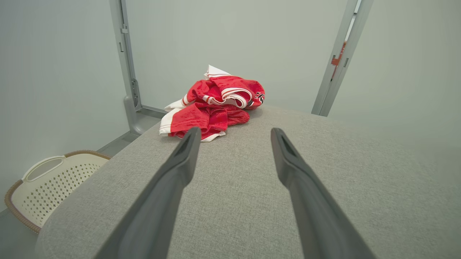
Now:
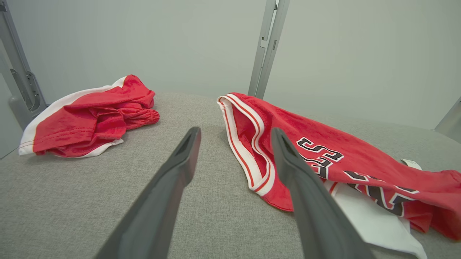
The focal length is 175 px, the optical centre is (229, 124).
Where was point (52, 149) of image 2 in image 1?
[181, 132]
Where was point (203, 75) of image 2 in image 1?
[271, 89]
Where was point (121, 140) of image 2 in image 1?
[224, 133]
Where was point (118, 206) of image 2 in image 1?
[231, 177]
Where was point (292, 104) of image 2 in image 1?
[359, 124]
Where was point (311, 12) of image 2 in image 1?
[389, 34]
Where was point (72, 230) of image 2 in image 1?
[203, 187]
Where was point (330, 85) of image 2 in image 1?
[406, 108]
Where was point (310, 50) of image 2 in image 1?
[386, 70]
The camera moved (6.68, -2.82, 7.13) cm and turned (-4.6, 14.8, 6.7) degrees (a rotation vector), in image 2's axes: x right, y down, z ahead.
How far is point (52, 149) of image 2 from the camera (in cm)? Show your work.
Match in image 1: (181, 132)
Lens distortion: too large to triangulate
Estimated depth: about 22.4 cm
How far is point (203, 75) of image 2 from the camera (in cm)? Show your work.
Match in image 1: (271, 89)
Lens distortion: small
With the camera's turn undone = (271, 89) rotated by (4.6, -14.8, -6.7) degrees = (220, 73)
Parallax in x = 220 - 203 = 17 px
Pixels from centre = 220 - 229 = -9 px
Depth = (focal length * move right - pixels from centre * move ahead) / parallax = (175 * 6.68 - (-9) * 7.13) / 17 = (1169 - (-64.17)) / 17 = 1233.17 / 17 = 72.5 cm
